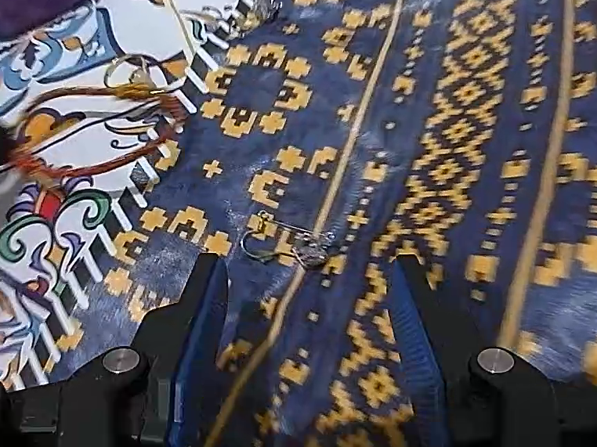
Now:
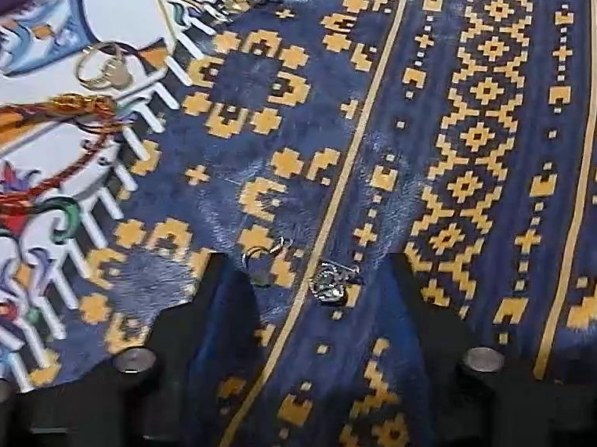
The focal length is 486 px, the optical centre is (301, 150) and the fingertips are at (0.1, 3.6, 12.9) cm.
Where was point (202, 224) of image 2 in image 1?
[217, 211]
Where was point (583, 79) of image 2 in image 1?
[556, 80]
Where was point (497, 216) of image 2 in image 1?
[474, 195]
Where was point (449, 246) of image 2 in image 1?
[429, 219]
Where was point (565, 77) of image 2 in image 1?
[540, 80]
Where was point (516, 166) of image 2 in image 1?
[492, 153]
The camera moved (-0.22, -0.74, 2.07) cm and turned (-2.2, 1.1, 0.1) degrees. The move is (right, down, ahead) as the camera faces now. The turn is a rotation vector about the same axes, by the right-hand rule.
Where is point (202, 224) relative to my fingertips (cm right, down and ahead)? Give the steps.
Match in image 1: (217, 211)
Lens distortion: small
With the camera's turn undone = (217, 211) rotated by (2.2, -1.1, -0.1) degrees = (208, 192)
Shift in y = 192 - 224 = -32 px
Pixels from centre = 192 - 150 = 42 px
Depth = (focal length · move down - pixels from centre · move ahead) / shift = (486 · (-0.74) - 42 · 2.07) / (-32) = (-359.64 - 86.94) / (-32) = -446.58 / (-32) = 14.0 cm
Right of the camera = (x - centre x) · depth / focal length = (202 - 301) · 14.0 / 486 = -2.9 cm
Down from the camera = (y - centre y) · depth / focal length = (224 - 150) · 14.0 / 486 = 2.1 cm
Offset = (right, down, depth) - fingertips = (-2.9, 2.1, 14.0) - (0.1, 3.6, 12.9) = (-3.0, -1.5, 1.1) cm
Between the fingers? maybe
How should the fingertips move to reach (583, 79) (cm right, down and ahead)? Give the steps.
Match in image 1: (556, 80)
Lens distortion: too large to triangulate
Estimated depth ≈ 12.7 cm
Right of the camera ≈ 8.5 cm
Down from the camera ≈ -2.1 cm
Offset = (right, down, depth) - fingertips = (8.5, -2.1, 12.7) - (0.1, 3.6, 12.9) = (8.4, -5.7, -0.2) cm
Between the fingers? no
